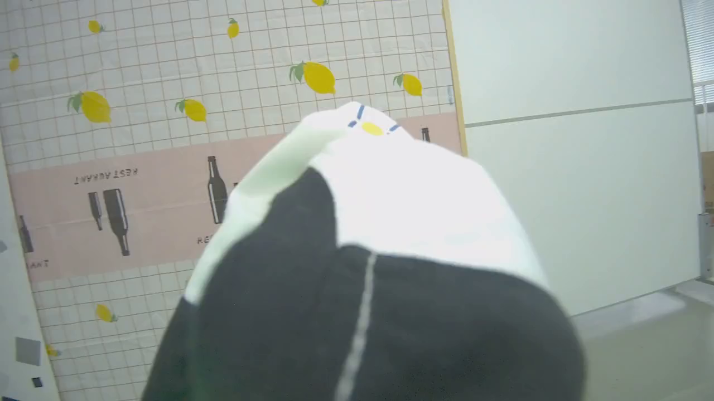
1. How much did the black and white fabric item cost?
I can't tell its price from the photo.
2. How far are the lemon-patterned wall at x=168, y=83 and the surface at x=593, y=81 from each other? (Unit: mm) No need to be exact. Leave out the unit.
1470
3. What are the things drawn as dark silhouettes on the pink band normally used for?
Holding drinks
4. how far away is the lemon-patterned wall at x=168, y=83 from the camera in this shot
(Unit: mm) No need to be exact. Leave out the unit.
714
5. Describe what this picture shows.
A blurry black and white fabric item is close to the camera, in front of a grid-lined sheet printed with lemons and a pink band of bottle shapes, with plain white panels to the right.
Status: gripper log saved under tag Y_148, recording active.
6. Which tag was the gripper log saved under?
The gripper log was saved under tag Y_148.
